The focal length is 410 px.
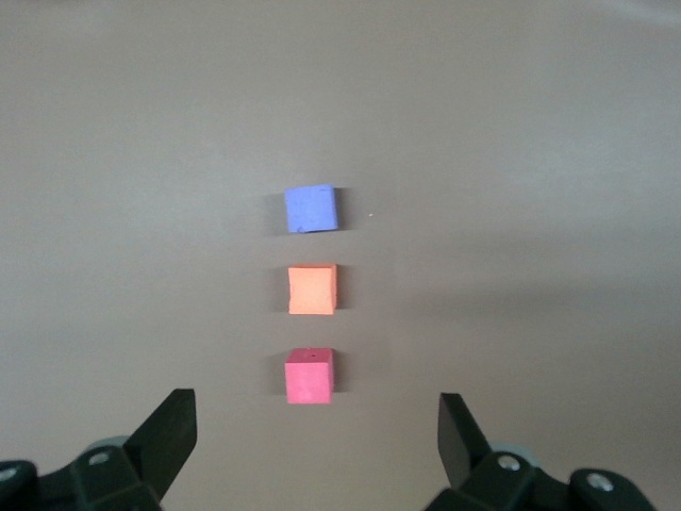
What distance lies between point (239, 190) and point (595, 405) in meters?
0.610

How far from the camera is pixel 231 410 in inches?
25.10

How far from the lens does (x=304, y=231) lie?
1.775ft

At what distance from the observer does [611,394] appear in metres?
0.599

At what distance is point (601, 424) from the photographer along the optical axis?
605mm

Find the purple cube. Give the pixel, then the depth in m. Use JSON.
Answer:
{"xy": [311, 209], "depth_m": 0.539}

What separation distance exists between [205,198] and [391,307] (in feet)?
1.033

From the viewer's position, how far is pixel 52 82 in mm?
598

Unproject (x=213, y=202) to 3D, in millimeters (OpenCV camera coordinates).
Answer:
(-191, -84, 604)

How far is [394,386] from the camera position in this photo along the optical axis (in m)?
0.618

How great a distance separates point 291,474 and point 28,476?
0.615 meters

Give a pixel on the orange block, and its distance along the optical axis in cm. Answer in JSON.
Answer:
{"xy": [311, 291], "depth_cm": 55.0}

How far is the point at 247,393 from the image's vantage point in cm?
63.3

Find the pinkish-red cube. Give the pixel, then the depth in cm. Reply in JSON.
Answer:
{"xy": [310, 377], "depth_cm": 56.6}

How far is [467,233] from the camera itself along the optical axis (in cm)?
58.7

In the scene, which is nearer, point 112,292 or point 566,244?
point 566,244

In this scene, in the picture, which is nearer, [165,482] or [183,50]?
[165,482]

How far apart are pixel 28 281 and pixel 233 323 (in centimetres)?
32.8

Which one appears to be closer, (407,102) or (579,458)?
(407,102)

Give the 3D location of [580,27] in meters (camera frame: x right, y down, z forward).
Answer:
(0.318, -0.313, 0.549)
